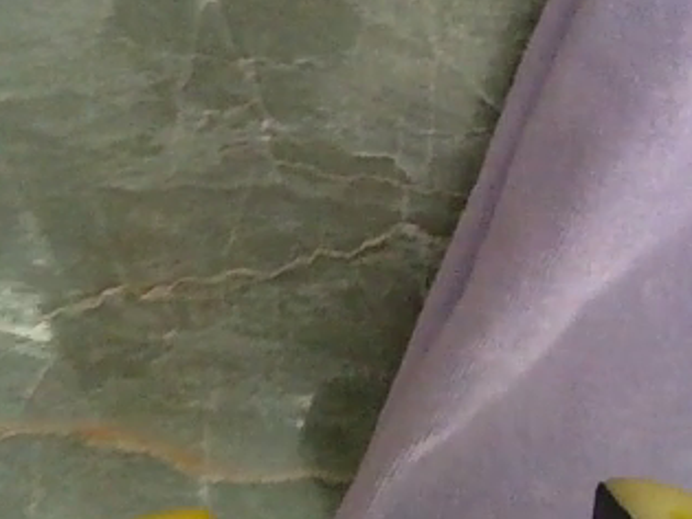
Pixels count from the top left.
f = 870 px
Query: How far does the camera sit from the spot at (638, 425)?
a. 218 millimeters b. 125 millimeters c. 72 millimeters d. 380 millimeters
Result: b.
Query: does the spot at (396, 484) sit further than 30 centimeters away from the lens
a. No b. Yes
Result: a.
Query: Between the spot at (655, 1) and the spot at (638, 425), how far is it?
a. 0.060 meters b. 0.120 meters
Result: a.
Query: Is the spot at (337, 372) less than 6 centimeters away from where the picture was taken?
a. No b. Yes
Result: a.
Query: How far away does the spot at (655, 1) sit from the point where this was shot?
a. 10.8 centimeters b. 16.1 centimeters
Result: a.
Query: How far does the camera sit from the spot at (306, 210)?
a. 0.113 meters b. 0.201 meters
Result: a.
